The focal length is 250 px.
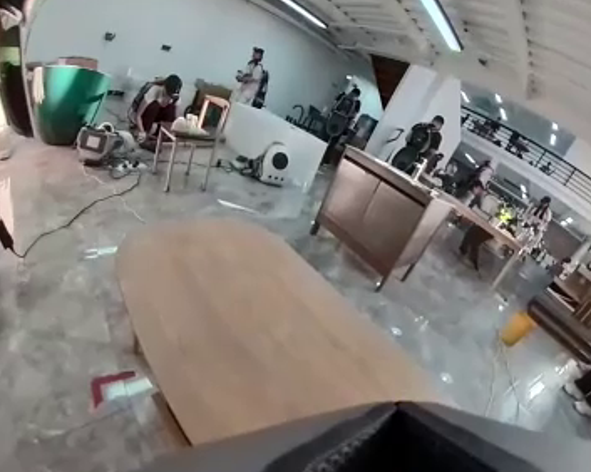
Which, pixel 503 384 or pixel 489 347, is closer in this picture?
pixel 503 384

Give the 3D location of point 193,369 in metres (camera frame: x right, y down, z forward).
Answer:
(-0.176, 0.202, 0.387)

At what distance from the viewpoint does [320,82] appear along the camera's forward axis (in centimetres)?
435.3

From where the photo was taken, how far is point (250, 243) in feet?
2.543

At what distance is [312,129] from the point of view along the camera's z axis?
438.0 centimetres

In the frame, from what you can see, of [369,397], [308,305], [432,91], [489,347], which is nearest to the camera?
[369,397]

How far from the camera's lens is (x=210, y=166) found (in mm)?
1986

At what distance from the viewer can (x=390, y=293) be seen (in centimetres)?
160.0

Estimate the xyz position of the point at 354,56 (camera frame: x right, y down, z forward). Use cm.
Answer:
(77.2, -316.2, 403.0)

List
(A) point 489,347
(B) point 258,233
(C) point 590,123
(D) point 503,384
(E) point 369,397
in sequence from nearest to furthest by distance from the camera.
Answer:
(E) point 369,397, (B) point 258,233, (D) point 503,384, (A) point 489,347, (C) point 590,123

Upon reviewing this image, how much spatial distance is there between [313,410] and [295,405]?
0.032 meters

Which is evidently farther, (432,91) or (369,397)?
(432,91)

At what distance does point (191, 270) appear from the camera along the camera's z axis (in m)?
0.597

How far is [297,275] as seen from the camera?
706 mm

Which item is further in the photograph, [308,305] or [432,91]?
[432,91]

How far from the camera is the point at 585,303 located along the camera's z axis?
2004mm

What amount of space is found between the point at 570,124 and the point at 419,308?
3.354 meters

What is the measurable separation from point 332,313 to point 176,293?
347 mm

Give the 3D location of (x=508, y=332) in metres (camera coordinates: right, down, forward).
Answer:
(1.647, 0.742, 1.412)

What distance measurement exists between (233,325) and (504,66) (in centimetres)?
412.1

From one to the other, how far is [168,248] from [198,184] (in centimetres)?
161.2

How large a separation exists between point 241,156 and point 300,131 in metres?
0.729

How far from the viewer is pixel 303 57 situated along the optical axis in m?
4.211
